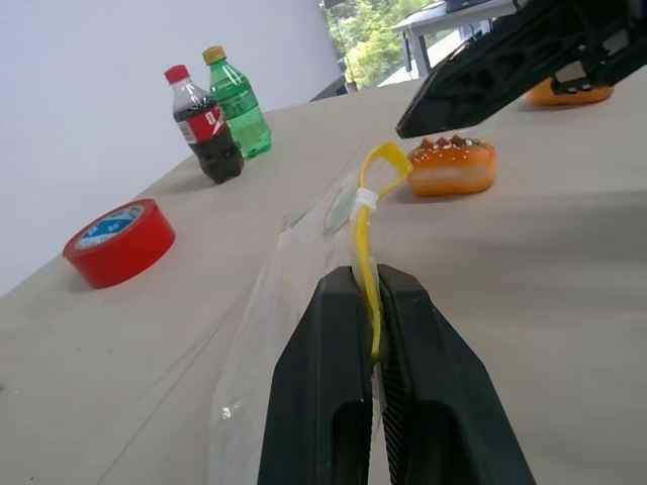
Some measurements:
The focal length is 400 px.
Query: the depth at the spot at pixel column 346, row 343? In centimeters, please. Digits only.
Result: 6.7
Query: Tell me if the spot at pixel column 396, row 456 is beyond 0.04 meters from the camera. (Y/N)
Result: Y
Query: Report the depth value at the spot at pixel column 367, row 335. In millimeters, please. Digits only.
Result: 68
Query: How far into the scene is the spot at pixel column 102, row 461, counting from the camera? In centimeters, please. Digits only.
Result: 23.3
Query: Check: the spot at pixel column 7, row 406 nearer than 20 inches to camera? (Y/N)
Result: Y
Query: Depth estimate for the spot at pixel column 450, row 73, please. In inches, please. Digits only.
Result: 5.9
